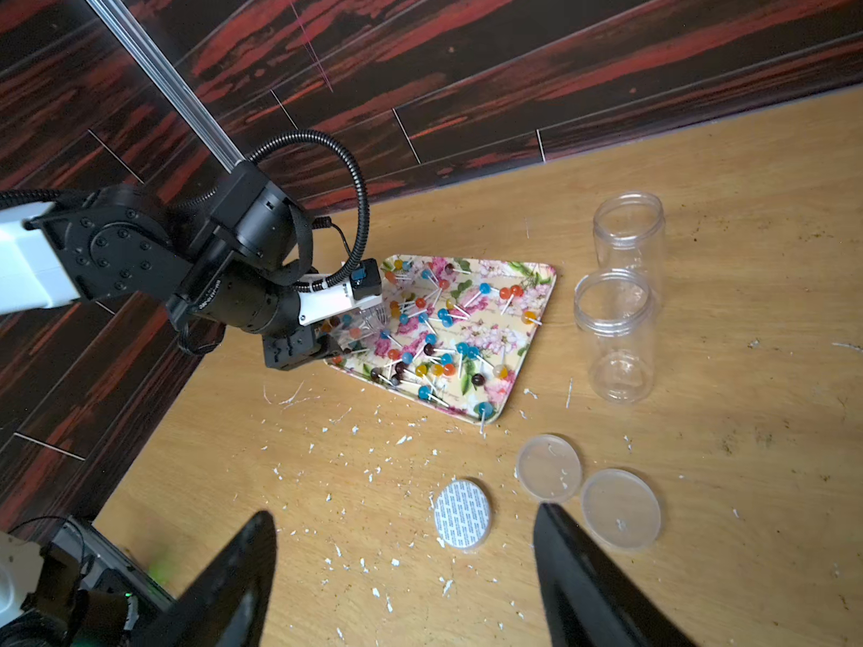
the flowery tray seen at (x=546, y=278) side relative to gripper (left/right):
Right.
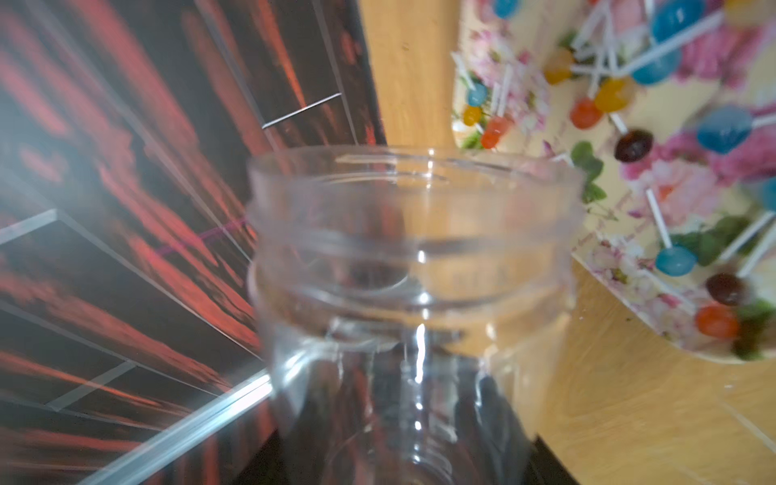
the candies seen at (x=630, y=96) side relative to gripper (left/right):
Right.
